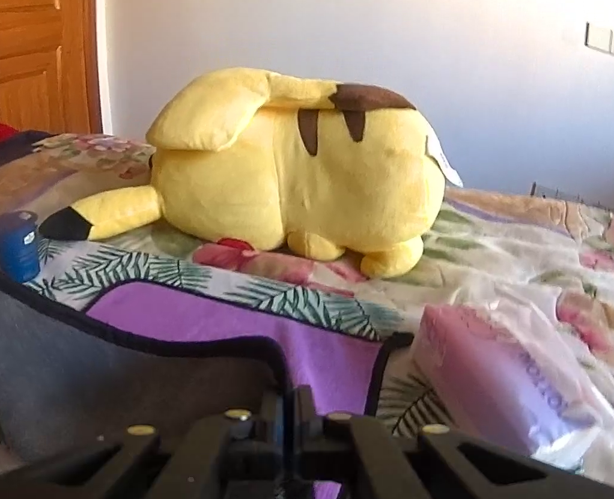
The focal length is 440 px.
which one is more distant the bed near 497,263 or the pink tissue pack near 509,390
The bed.
From the camera's point of view, which is nearer: the blue cup near 20,252 or the point at 402,462?
The point at 402,462.
Compute the depth of the point at 307,137 in camera coordinates.
~51.5 cm.
